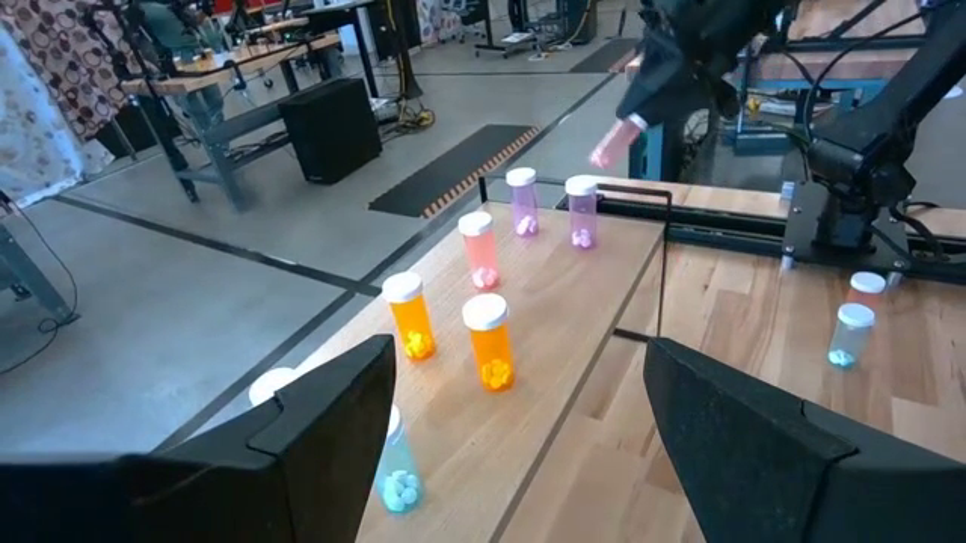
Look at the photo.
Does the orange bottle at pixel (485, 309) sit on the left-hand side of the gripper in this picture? yes
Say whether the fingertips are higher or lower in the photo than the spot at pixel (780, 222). lower
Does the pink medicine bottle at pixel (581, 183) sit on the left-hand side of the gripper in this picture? no
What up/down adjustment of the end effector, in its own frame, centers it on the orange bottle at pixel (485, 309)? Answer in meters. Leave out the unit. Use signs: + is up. -0.062
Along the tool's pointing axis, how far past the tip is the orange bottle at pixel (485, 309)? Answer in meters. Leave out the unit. 0.168
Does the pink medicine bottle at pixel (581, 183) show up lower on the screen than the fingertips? no
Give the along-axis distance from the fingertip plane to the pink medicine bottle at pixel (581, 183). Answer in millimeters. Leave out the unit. 318
